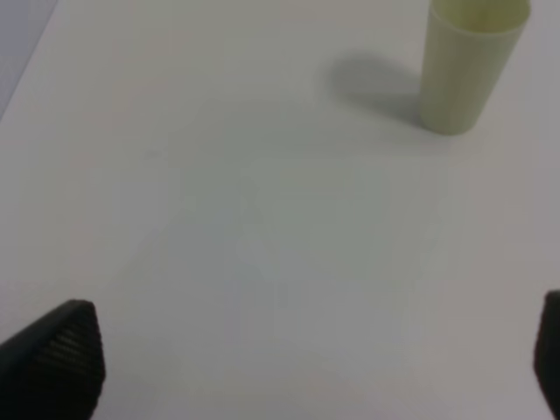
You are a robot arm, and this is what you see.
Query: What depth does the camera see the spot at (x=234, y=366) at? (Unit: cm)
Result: Around 33.9 cm.
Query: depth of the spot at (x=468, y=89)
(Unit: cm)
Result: Around 40.4 cm.
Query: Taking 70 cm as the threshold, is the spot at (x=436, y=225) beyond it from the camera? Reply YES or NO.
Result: NO.
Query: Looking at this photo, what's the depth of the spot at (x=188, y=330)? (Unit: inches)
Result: Around 14.0 in.
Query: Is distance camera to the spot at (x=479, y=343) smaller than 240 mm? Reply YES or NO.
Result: NO.
